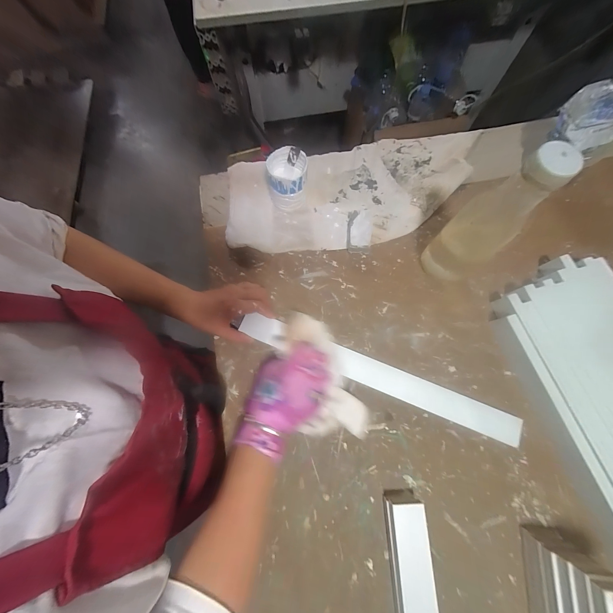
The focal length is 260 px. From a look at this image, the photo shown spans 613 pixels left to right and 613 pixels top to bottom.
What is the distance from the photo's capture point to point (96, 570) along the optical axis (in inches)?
6.12

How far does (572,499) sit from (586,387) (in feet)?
0.502

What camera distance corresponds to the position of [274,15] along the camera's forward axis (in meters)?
0.741

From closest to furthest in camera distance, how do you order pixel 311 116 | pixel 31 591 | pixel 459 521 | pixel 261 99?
pixel 31 591 < pixel 459 521 < pixel 261 99 < pixel 311 116

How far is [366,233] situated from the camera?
434 mm

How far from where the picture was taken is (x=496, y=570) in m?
0.335

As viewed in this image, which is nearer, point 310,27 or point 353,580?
point 353,580

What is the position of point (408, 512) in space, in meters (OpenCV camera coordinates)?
(0.130, 0.260, 0.328)

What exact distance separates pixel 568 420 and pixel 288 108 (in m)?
1.509

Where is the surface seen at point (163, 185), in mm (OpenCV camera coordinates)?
(-1012, -856, 1825)

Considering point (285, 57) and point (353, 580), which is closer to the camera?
point (353, 580)

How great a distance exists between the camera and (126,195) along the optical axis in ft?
5.916

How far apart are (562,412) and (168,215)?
6.425 feet

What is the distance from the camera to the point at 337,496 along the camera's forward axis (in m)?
0.361

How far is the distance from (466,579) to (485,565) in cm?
3.1

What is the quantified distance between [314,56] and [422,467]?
1.517 metres

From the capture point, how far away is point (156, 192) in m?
1.791

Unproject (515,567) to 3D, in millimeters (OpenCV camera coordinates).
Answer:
(271, 340, 337)

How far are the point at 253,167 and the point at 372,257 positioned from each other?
0.959 ft

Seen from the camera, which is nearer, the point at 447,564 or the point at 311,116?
the point at 447,564

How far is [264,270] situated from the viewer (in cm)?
45.0

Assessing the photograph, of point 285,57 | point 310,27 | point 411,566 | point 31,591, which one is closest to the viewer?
point 31,591

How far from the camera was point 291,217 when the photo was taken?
0.472 meters
